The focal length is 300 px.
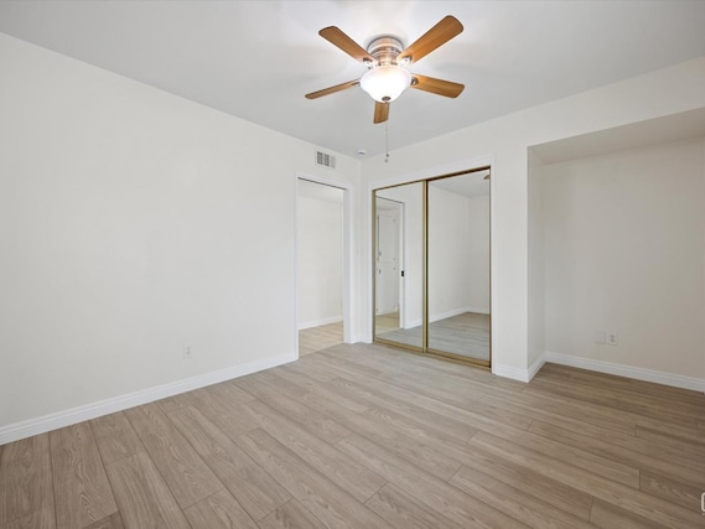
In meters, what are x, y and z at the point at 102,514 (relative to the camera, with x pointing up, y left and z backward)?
(-1.20, 1.20, -1.43)

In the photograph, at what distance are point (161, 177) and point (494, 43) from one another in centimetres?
281

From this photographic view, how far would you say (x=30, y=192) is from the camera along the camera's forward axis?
6.77 ft

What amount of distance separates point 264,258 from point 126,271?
1.26 m

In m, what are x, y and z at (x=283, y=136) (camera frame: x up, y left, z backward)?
(1.49, 0.81, -3.49)

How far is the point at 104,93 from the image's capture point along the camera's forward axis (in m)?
2.34

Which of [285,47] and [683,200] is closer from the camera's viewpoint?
[285,47]

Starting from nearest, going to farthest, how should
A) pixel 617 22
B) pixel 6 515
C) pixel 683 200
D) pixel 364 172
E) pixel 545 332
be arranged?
1. pixel 6 515
2. pixel 617 22
3. pixel 683 200
4. pixel 545 332
5. pixel 364 172

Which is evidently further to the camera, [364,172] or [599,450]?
[364,172]

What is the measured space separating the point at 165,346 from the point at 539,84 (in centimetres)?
393

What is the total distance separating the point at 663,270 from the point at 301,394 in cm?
364

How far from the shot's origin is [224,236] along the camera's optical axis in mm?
3040

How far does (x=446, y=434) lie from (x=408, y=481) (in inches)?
21.9

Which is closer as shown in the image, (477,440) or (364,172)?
(477,440)

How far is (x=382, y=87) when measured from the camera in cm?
190

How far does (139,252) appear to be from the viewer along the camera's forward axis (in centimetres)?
252

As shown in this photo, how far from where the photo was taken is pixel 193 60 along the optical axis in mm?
2216

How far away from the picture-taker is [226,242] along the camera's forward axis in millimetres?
3050

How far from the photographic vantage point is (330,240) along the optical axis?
5947 millimetres

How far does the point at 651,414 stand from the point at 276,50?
3897 millimetres

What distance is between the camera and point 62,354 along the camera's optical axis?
2.18 metres

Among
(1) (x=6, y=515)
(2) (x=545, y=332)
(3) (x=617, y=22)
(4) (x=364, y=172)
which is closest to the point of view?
(1) (x=6, y=515)

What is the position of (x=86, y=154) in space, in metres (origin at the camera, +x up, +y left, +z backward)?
(0.84, 2.02, -2.27)
